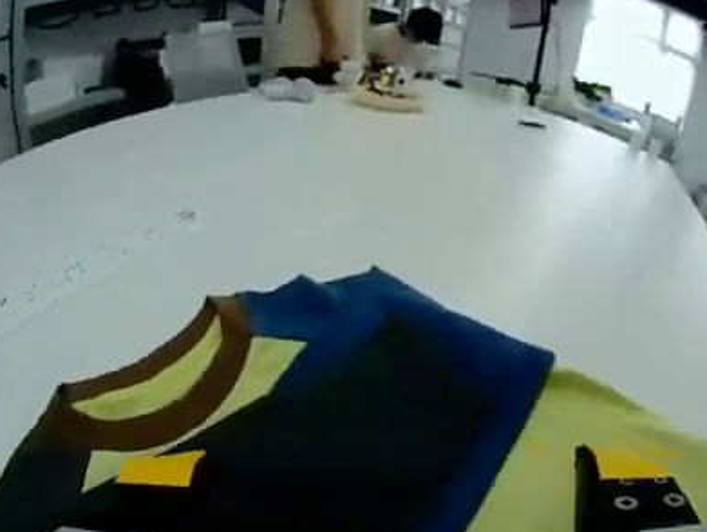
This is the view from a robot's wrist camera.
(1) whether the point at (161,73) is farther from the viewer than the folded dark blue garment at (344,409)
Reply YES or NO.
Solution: YES.
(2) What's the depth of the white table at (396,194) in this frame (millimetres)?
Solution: The camera is 430 millimetres from the white table at (396,194).
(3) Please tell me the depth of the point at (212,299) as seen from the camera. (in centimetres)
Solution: Maybe 24.2 centimetres.
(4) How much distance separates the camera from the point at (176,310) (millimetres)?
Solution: Somewhere near 240 millimetres.
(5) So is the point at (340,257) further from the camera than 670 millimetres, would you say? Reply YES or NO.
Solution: NO.
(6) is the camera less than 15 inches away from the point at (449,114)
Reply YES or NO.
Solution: NO.
